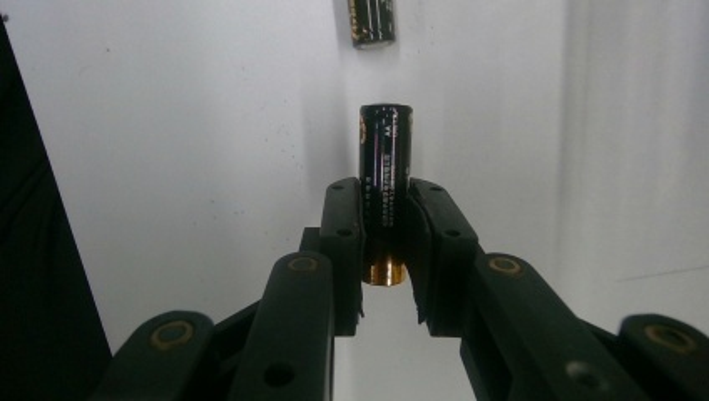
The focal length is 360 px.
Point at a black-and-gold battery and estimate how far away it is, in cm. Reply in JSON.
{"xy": [385, 119], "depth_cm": 9.0}
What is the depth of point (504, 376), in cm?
6.1
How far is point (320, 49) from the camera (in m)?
0.123
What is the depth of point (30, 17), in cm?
11.5
